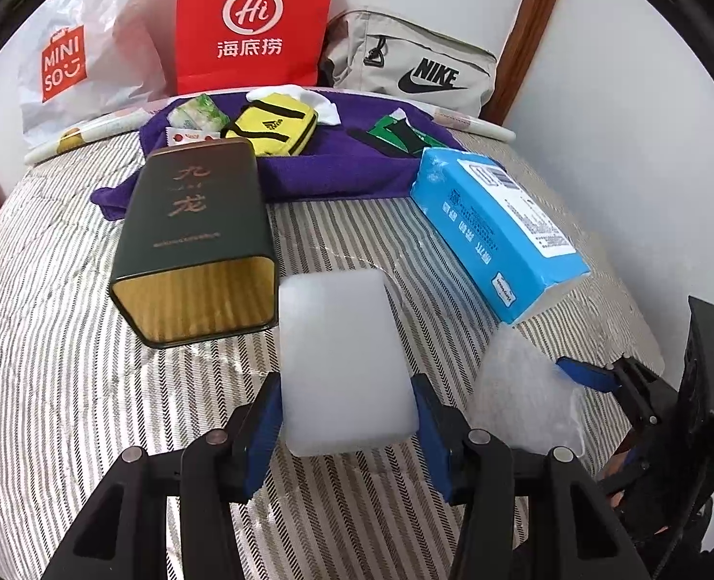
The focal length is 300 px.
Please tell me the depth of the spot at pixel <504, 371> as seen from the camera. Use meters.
~0.184 m
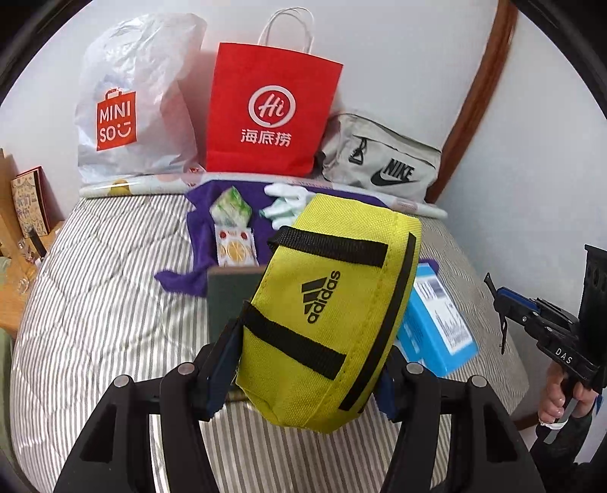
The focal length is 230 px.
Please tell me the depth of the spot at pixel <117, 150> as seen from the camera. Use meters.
~0.263 m
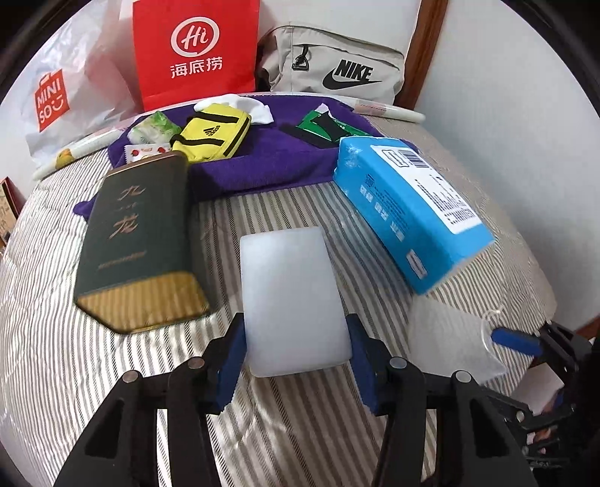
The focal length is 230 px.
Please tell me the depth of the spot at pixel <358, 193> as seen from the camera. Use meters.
~0.207 m
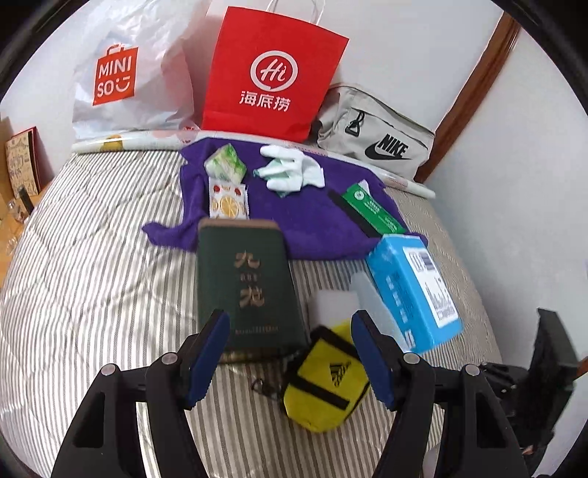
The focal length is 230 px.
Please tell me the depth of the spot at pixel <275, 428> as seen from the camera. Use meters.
~0.159 m
